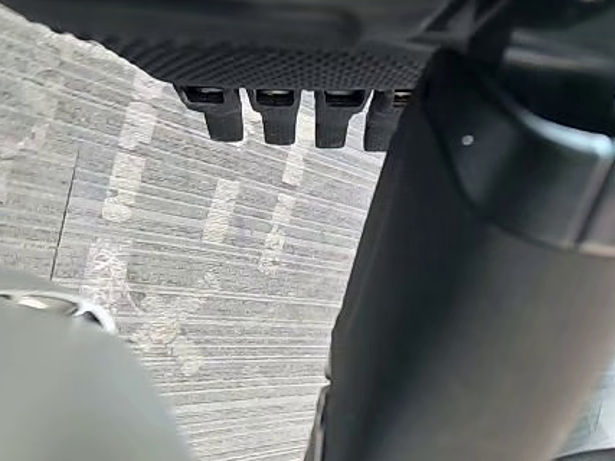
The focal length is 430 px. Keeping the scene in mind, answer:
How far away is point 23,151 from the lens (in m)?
0.517

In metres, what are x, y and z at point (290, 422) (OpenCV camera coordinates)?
(-0.034, 0.383, 0.877)

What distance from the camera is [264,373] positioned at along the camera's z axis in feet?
2.703

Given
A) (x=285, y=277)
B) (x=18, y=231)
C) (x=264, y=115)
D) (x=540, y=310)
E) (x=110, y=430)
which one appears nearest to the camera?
(x=540, y=310)

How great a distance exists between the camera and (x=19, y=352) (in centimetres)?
10.0

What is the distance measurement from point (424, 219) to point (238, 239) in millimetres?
700

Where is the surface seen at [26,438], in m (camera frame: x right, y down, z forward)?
(-0.051, 0.038, 0.080)

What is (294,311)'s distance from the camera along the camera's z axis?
0.841 m

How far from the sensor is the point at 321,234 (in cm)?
84.4

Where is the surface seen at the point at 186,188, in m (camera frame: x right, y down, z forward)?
(-0.187, -0.066, 0.666)

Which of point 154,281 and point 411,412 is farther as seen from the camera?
point 154,281

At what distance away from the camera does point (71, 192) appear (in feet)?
1.865

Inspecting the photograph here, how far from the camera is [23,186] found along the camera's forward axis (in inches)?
20.75

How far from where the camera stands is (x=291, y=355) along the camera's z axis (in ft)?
2.801

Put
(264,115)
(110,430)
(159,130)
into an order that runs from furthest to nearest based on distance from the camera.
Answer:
(159,130) → (264,115) → (110,430)

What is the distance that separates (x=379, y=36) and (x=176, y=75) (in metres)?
0.047

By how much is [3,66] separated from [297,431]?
30.95 inches

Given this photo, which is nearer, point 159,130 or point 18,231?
point 18,231

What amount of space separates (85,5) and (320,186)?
0.775 meters

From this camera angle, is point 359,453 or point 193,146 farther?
point 193,146

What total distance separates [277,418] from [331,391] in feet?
2.807

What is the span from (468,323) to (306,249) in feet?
2.556

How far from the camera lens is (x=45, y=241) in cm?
55.6
